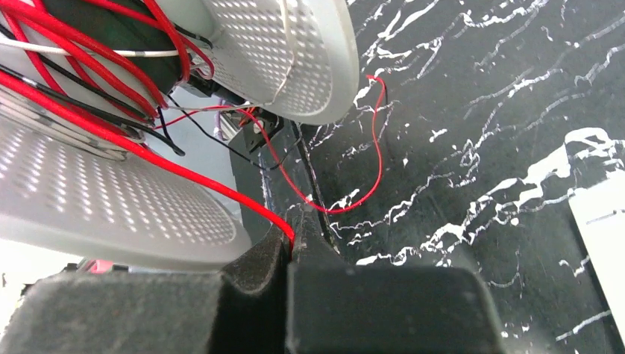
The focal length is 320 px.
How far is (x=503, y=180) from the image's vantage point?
0.228 metres

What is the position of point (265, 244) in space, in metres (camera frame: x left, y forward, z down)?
(0.015, 0.100, 0.021)

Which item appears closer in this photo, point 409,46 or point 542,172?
point 542,172

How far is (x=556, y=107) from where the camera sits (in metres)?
0.217

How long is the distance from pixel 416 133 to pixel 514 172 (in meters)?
0.086

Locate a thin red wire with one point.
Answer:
(379, 154)

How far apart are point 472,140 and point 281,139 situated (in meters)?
0.237

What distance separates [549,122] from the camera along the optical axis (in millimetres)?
218

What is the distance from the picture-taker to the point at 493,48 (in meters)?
0.258

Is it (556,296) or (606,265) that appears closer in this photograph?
(606,265)

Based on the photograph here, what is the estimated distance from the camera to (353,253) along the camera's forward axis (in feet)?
0.974

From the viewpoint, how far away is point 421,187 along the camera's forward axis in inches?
10.59

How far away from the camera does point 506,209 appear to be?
0.728 feet

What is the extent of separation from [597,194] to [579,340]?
0.287 feet

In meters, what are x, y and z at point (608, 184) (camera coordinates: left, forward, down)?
(-0.140, 0.151, 0.003)

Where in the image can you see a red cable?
(219,190)

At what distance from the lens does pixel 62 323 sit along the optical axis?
30 mm

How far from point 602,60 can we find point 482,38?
0.278 feet

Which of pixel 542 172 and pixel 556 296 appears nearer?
pixel 556 296
